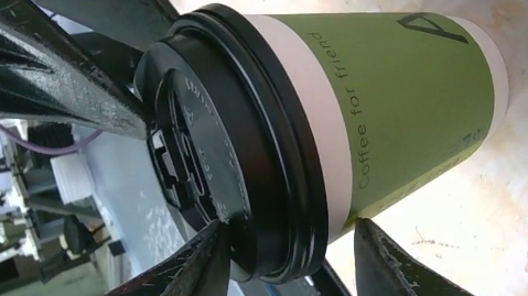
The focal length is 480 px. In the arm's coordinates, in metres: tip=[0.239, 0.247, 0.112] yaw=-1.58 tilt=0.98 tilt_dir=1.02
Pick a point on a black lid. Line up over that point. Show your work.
Black lid: pixel (232, 143)
Going straight down, the gripper lands at: (482, 153)
Error right in the picture: about 0.006 m, ignoring height (the point only appears left of the landing spot because of the viewpoint)
Error up in the picture: about 0.036 m
Picture right, in the arm's axes = (cos(yaw), sin(yaw)) = (cos(-1.58), sin(-1.58)) = (-0.009, -1.000)
Picture up, in the arm's axes = (-sin(yaw), cos(yaw)) = (1.000, -0.009)
Move = error right * picture right + error up * picture up = 0.006 * (-0.009, -1.000) + 0.036 * (1.000, -0.009) = (0.036, -0.006) m
Target = tip + move = (0.239, 0.247) + (0.036, -0.006) = (0.275, 0.241) m
Length of the move = sqrt(0.036^2 + (-0.006)^2) = 0.036 m
Lined up to begin with (within 0.02 m)? 0.036 >= 0.02, so no
